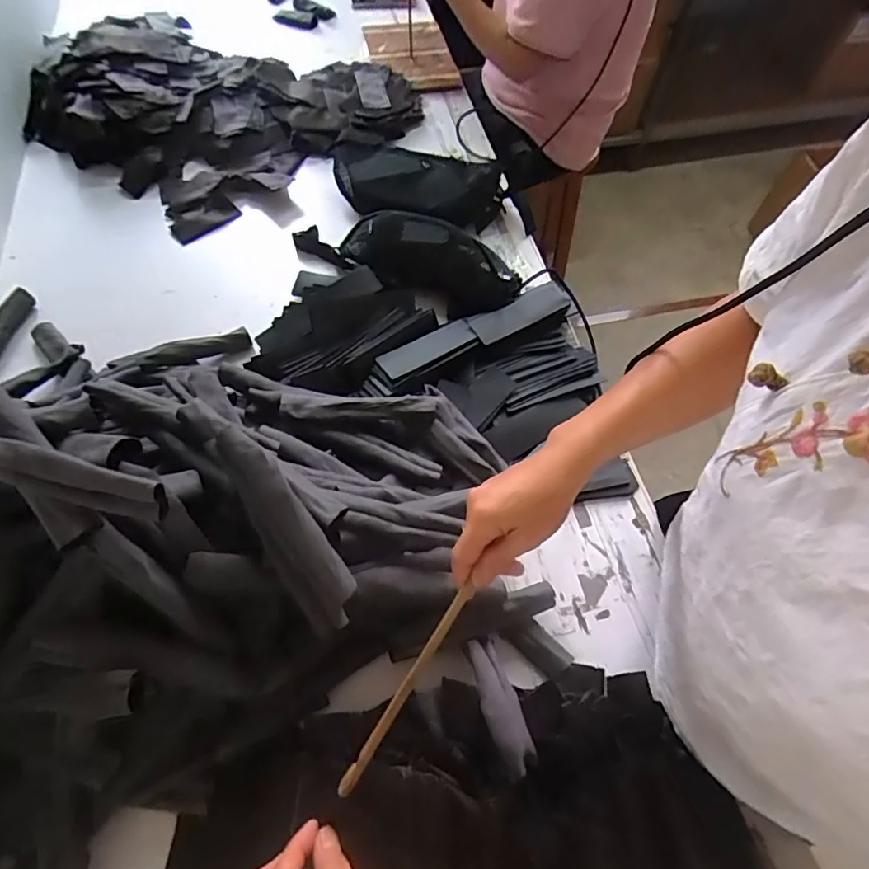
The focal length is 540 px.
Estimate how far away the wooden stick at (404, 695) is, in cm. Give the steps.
Edge pixels: (470, 584), (338, 797)
Actual size ~ 19.5 cm
Size in the image = sqrt((470 - 338)**2 + (797 - 584)**2) = 251 px
Distance = focal length * actual size / size in the image = 540 * 19.5 / 251 = 42.0 cm
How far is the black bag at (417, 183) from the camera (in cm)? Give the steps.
Edge pixels: (333, 174), (500, 198)
Actual size ~ 29.7 cm
Size in the image = sqrt((500 - 333)**2 + (198 - 174)**2) = 169 px
Distance = focal length * actual size / size in the image = 540 * 29.7 / 169 = 94.9 cm
